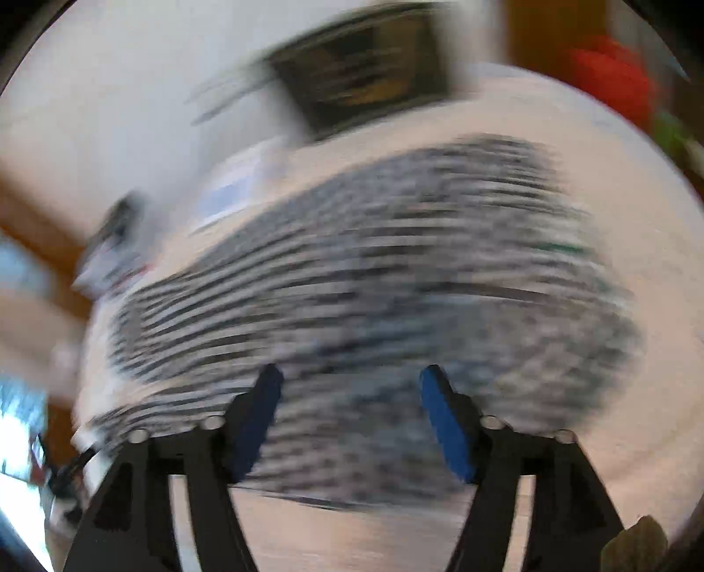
Question: Check whether the distance from the camera to the garment at 374,286 exceeds 15 inches. Return a boolean.
Answer: false

Question: Check whether the distance from the camera to the point at 480,233 exceeds 6.7 inches. Return a boolean.
Answer: true

Question: Check whether the distance from the camera to the point at 520,232 exceeds 4.2 inches. Return a boolean.
Answer: true

Question: Check whether the distance from the camera to the point at 299,181 exceeds 5 inches. Return a boolean.
Answer: true

Question: Check whether the distance from the camera to the point at 293,87 exceeds 5.9 inches. Return a boolean.
Answer: true

Question: Check whether the distance from the camera to the point at 185,361 exceeds 6 inches. Return a boolean.
Answer: true

Question: Do you think the point at 260,316 or the point at 502,345 is closer to the camera?
Answer: the point at 502,345

Question: I'd like to know the distance between the garment at 374,286 and the point at 480,233. A rough figure will do.
Answer: 4 inches

